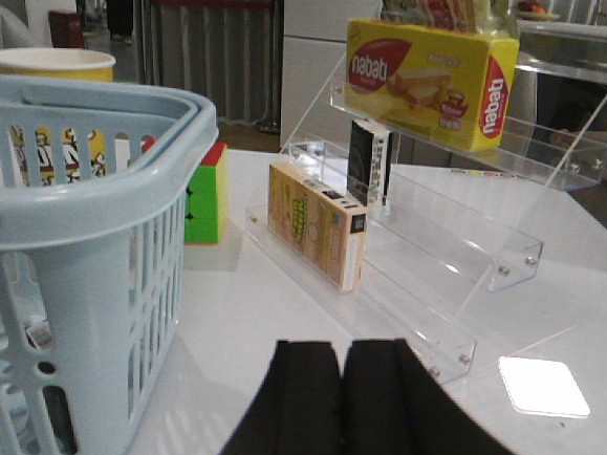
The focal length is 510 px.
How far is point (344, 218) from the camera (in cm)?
46.2
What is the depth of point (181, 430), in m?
0.337
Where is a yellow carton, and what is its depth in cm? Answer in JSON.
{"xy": [436, 83], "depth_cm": 46.4}
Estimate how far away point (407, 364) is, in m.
0.101
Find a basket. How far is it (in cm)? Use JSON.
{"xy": [91, 246], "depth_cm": 21.8}
